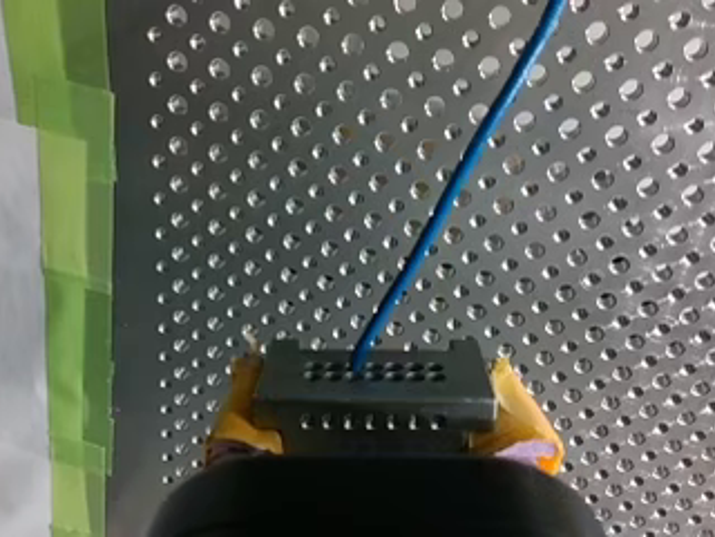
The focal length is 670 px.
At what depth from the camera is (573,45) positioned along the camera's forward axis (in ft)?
0.928

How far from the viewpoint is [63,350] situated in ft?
1.332

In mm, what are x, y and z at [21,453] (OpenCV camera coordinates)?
(-229, 126, 459)

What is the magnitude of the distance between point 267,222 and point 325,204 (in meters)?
0.033

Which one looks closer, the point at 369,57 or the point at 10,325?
the point at 369,57

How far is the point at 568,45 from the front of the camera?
0.929ft

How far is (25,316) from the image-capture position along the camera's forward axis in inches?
15.86

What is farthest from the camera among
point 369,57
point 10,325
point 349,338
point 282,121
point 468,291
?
point 10,325

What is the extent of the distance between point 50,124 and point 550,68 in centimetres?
24.0

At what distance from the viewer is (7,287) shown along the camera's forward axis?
1.298 feet

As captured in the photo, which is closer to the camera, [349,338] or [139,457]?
[349,338]

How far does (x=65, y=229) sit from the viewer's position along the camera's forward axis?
14.40 inches

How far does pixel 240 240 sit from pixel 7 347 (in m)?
0.180

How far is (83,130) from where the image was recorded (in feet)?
1.108

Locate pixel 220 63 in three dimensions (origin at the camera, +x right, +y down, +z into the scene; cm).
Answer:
(-6.3, -9.3, 31.2)

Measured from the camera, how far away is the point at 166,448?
16.95 inches

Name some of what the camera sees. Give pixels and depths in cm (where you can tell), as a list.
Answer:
- dark connector [376, 374]
- perforated table [671, 336]: 33.6 cm

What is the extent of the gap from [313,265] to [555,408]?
15.4 centimetres
